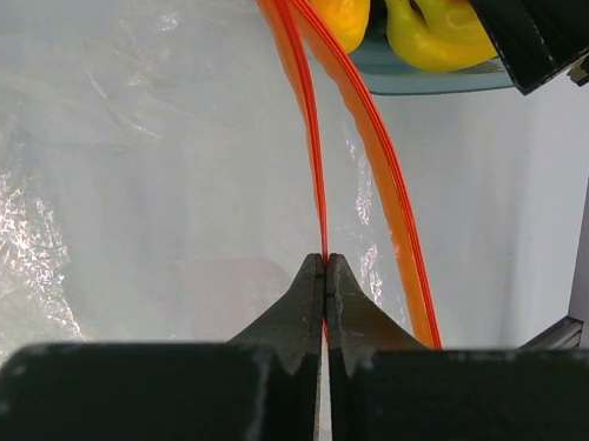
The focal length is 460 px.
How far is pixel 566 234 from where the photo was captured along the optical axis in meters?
0.719

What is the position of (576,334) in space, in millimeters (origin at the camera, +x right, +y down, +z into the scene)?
(541, 220, 844)

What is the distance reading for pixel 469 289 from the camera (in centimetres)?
54.5

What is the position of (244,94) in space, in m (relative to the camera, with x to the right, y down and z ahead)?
(-0.032, -0.082, 0.301)

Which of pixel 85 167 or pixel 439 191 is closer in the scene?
pixel 85 167

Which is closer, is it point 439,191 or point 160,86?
point 160,86

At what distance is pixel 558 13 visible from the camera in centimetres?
20.2

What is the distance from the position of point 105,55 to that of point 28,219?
0.092m

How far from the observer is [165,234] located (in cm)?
28.6

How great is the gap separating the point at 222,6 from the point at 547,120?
1.633 feet

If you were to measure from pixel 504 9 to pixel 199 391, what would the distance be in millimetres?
248

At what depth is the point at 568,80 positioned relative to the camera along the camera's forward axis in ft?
2.021

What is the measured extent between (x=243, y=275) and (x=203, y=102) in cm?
12.1

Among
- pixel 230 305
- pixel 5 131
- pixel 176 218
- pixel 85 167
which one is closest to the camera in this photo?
pixel 5 131

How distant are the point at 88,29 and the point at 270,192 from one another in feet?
0.485

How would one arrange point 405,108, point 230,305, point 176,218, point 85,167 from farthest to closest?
point 405,108
point 230,305
point 176,218
point 85,167

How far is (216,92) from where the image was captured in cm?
28.8

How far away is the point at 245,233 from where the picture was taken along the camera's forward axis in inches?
12.72

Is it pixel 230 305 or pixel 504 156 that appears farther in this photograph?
pixel 504 156

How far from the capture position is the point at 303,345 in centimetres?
8.0

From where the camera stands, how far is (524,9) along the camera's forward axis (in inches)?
8.34

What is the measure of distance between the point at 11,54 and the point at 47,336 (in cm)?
14.4

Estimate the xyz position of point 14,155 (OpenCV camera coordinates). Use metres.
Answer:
(-0.134, -0.031, 0.230)
